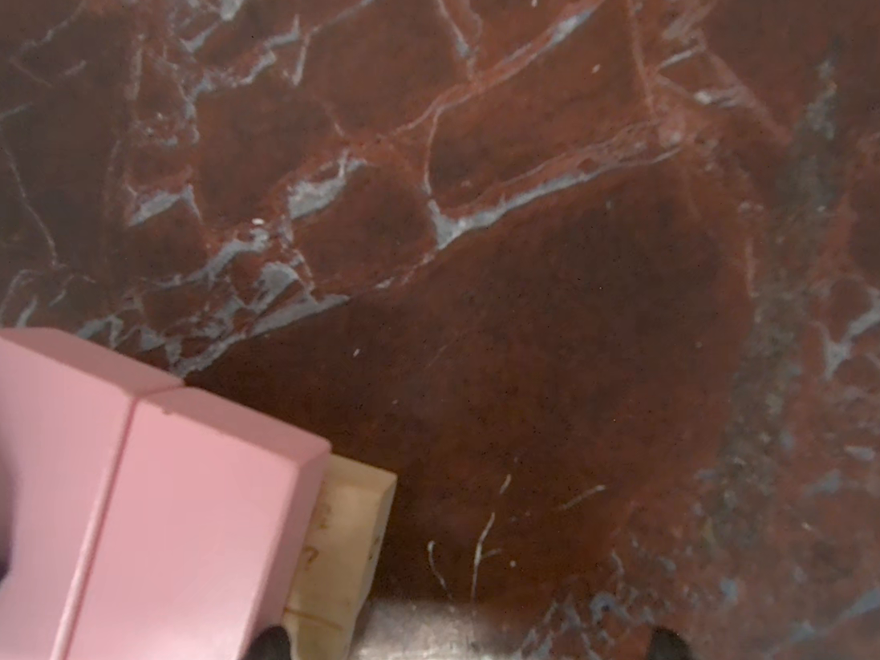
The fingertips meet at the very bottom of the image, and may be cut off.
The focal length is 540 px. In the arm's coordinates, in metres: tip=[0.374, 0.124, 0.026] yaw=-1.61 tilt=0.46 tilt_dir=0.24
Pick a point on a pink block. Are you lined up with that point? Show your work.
Pink block: pixel (216, 484)
Spot straight below the gripper: (467, 602)
Error right in the image ≈ -0.036 m
Error up in the image ≈ 0.031 m
Image right, in the arm's axes = (cos(yaw), sin(yaw)) = (cos(-1.61), sin(-1.61)) = (-0.039, -0.999)
Image up, in the arm's axes = (-sin(yaw), cos(yaw)) = (0.999, -0.039)
Move = error right × image right + error up × image up = -0.036 × (-0.039, -0.999) + 0.031 × (0.999, -0.039) = (0.032, 0.035) m
Goal = tip + move = (0.374, 0.124) + (0.032, 0.035) = (0.406, 0.159) m
Length of the move = √(0.032² + 0.035²) = 0.047 m
Lined up (within 0.02 m)? 0.047 ≥ 0.02, so no
